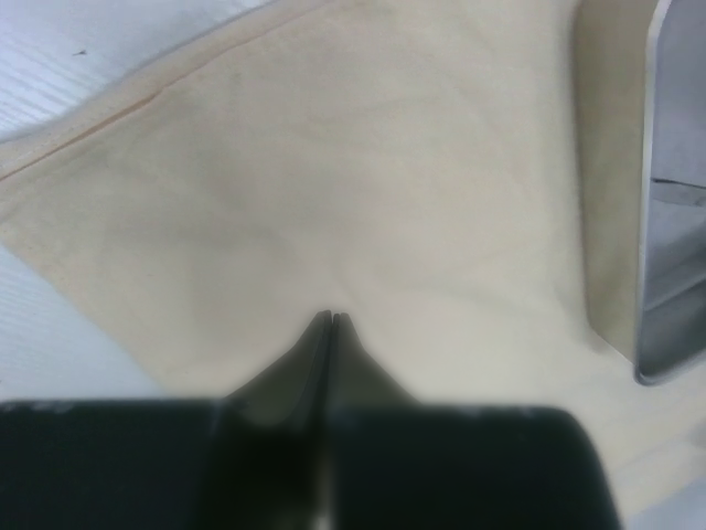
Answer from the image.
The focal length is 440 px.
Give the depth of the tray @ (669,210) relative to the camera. Approximately 24.7 cm.
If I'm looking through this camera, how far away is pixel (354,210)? Approximately 18.7 cm.
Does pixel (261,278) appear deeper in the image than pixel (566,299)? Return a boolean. False
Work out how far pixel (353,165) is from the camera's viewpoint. Approximately 17.6 cm.
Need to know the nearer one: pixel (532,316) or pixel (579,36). Pixel (579,36).
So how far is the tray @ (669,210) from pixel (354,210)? Approximately 19.2 cm.
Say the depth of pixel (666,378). Approximately 26.3 cm.
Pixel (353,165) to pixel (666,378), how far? Approximately 23.8 cm.
